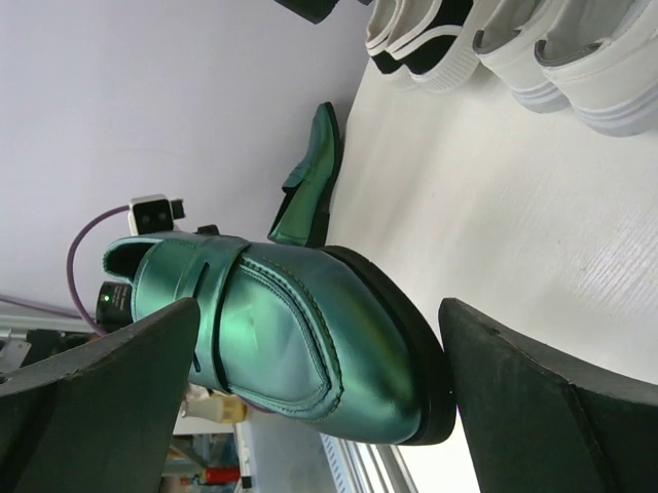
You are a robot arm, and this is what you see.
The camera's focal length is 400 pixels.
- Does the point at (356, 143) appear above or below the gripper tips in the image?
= above
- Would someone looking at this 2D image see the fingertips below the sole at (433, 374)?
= nope
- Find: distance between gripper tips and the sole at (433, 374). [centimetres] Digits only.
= 4.7
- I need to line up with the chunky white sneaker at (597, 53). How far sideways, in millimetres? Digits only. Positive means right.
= 153
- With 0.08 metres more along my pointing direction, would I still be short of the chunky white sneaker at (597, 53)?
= yep
